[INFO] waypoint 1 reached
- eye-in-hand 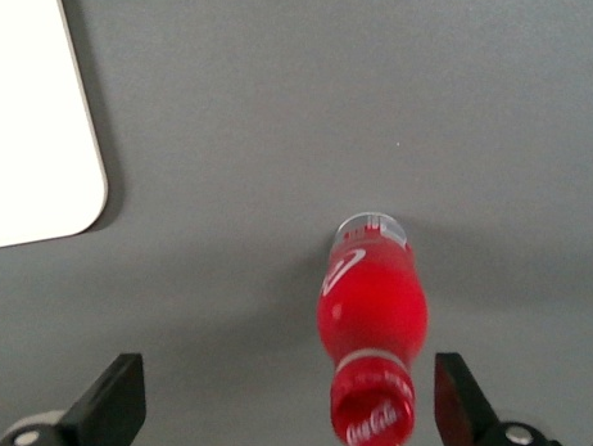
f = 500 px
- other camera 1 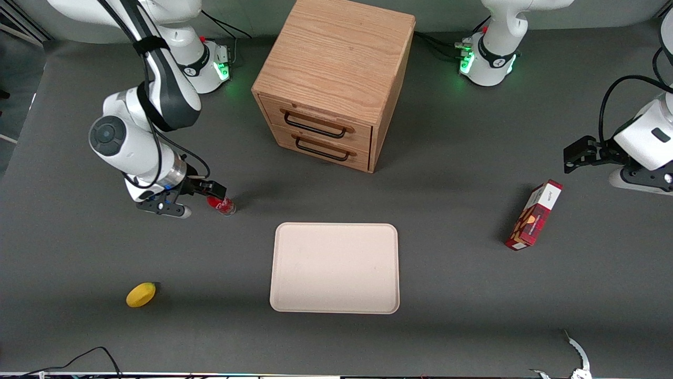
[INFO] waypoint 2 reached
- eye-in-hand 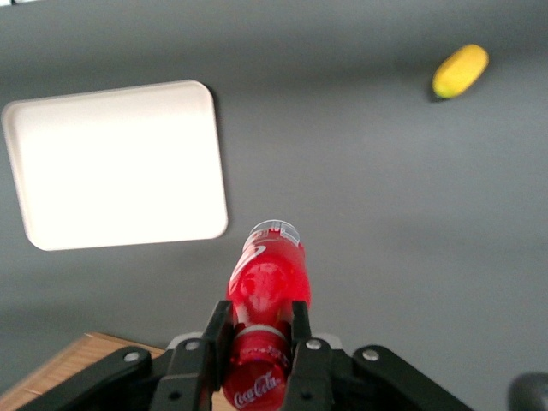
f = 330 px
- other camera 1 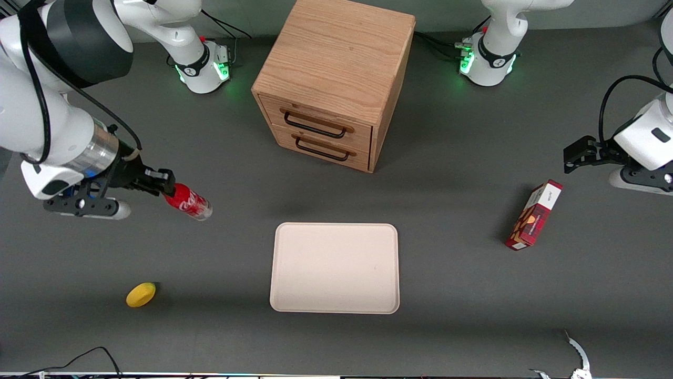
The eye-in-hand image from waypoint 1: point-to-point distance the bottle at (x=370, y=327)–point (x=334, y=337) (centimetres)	1.6
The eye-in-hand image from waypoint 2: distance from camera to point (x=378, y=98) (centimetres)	52.6
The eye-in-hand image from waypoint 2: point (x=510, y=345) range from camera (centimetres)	56.5
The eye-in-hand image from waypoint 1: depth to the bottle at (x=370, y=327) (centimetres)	18.9
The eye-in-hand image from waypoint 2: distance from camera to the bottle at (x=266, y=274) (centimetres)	16.4
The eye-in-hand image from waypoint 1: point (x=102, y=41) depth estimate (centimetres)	31.5
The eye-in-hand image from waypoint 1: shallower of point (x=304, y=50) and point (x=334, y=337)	point (x=334, y=337)
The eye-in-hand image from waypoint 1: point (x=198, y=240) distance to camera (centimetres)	33.7
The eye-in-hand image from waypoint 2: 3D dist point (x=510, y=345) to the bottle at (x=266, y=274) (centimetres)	60.9
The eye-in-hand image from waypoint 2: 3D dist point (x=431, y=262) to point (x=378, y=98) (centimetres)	28.7
